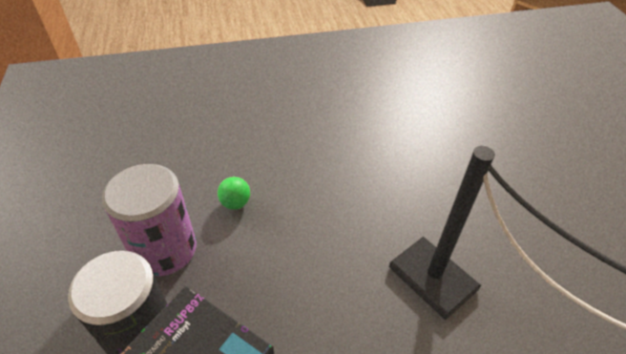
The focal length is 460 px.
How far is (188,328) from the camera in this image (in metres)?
0.230

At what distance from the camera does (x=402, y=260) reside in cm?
51.0

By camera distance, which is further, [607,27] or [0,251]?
[607,27]

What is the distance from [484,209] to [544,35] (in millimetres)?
452

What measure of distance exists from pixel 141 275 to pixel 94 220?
22.7cm

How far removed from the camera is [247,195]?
0.556 m

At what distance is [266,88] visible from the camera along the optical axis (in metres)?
0.738

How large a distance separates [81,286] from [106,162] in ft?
0.975

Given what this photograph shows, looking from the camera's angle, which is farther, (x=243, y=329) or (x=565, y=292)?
(x=565, y=292)

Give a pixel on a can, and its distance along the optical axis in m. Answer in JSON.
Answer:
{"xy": [115, 299], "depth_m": 0.357}

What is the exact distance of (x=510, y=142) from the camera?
0.661m

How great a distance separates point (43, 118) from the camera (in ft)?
2.238

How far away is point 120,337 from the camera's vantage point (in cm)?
36.8

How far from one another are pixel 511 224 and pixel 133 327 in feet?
1.430

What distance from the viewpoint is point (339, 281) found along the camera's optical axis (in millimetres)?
508

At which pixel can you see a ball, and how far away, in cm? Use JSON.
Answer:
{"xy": [234, 193], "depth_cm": 54.5}

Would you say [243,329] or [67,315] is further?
[67,315]

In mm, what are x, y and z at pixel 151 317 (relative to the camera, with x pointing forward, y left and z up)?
(380, 135, -117)

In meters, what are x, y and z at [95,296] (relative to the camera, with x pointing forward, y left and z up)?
(0.359, 0.171, -0.094)
